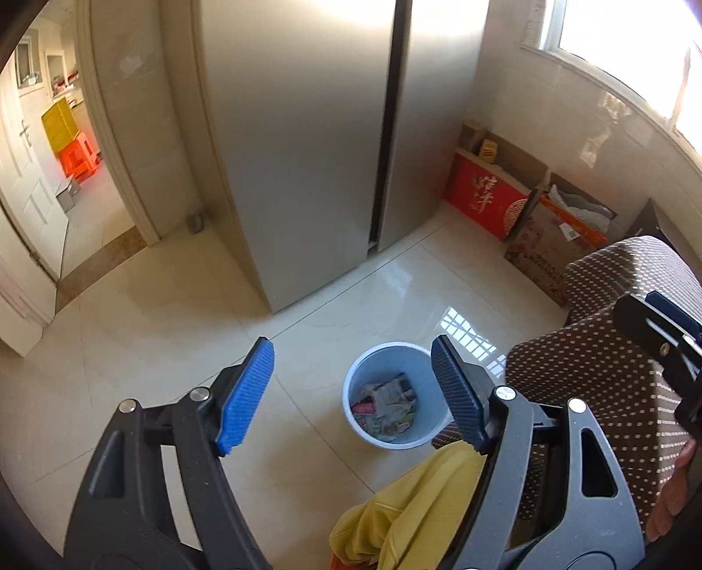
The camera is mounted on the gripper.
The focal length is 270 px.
[request] What depth does the camera see the light blue trash bin located at (395, 350) at (mm)? Digits only.
[reply] 615
[request] closest to cam between the surface at (349, 125) and the surface at (383, 173)?
[reply] surface at (349, 125)
[request] How much distance lies between the tall silver fridge located at (306, 131) and the light blue trash bin located at (395, 350), point to point (mm)? Digits only.
[reply] 536
[request] Compared to the surface at (337, 352), how much farther from the lens is the surface at (378, 293) (mm)? Digits only.
[reply] 156
